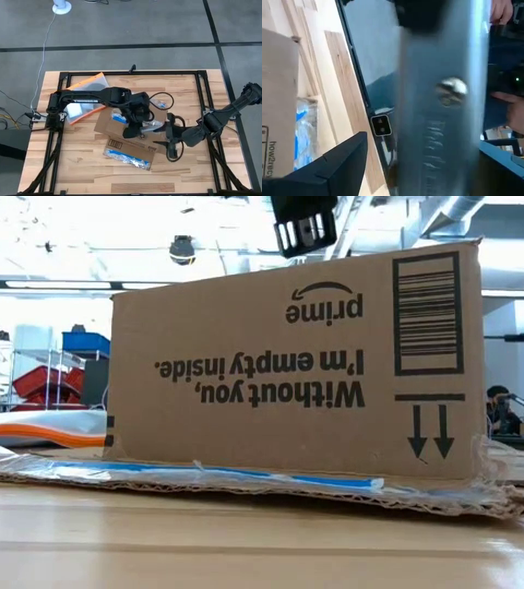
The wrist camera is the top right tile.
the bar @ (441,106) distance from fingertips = 5cm
